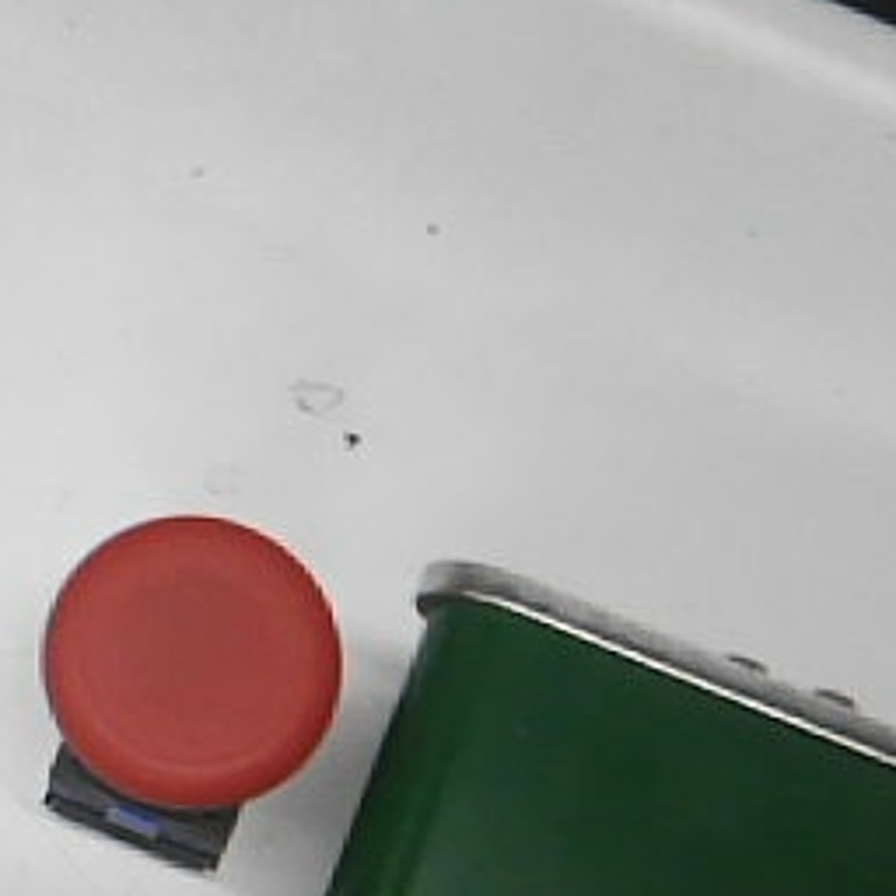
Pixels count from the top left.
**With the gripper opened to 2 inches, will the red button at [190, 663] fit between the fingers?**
Yes

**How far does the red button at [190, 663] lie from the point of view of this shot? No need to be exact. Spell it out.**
Eight inches

